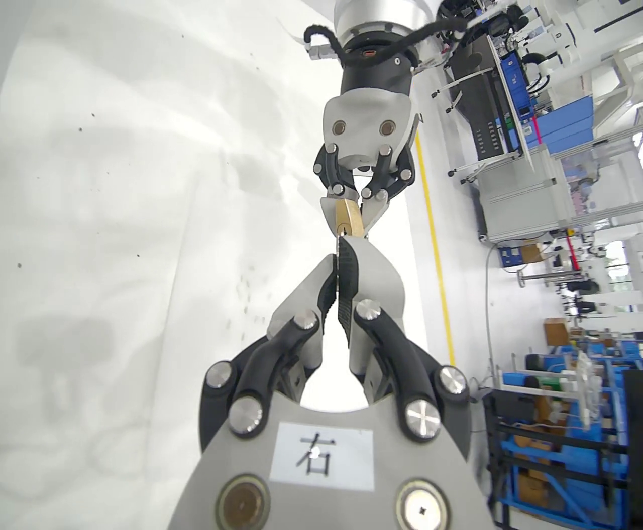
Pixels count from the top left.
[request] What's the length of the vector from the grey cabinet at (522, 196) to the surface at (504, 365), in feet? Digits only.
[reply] 6.4
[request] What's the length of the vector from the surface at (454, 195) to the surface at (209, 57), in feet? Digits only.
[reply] 9.5
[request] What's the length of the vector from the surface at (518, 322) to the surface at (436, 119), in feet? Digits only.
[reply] 9.3
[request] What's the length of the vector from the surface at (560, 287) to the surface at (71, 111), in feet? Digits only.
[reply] 22.7
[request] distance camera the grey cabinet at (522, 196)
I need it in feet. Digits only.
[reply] 8.8
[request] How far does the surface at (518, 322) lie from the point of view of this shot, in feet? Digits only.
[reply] 10.2
